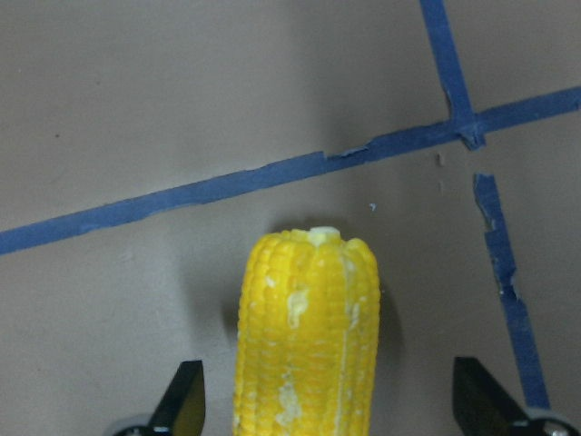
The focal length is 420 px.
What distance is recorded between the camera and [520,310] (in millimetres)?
182

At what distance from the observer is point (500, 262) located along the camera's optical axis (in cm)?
18.2

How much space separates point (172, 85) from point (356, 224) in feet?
0.328

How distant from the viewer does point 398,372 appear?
0.184m

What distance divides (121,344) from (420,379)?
0.132 meters

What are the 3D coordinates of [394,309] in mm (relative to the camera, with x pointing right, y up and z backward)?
(44, -39, -183)

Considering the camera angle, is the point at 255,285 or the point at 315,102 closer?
the point at 255,285

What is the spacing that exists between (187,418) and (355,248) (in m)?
0.077

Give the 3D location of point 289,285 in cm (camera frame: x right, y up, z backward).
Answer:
(-0.1, -2.2, -13.9)

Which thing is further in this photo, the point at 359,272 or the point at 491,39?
the point at 491,39

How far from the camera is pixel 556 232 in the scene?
18.1cm

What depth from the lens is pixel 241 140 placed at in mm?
183

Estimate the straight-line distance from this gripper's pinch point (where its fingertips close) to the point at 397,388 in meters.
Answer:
0.044

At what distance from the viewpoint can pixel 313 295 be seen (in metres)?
0.137

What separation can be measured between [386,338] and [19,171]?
0.581 ft

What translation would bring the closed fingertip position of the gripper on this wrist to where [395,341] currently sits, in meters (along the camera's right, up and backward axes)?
(0.032, 0.005, -0.023)

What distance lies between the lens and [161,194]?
18.4 centimetres

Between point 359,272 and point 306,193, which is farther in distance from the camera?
point 306,193

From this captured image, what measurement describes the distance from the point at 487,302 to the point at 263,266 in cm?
10.3

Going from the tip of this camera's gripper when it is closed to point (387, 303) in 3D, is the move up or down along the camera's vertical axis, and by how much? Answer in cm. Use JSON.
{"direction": "up", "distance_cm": 2.1}

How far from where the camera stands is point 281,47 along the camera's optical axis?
0.182m

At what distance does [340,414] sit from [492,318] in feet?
0.284

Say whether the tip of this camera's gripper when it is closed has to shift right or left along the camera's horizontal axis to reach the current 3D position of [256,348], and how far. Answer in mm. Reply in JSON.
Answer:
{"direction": "left", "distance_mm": 25}

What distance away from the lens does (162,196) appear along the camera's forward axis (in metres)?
0.184

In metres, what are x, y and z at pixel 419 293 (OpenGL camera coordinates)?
(0.055, -0.032, -0.183)
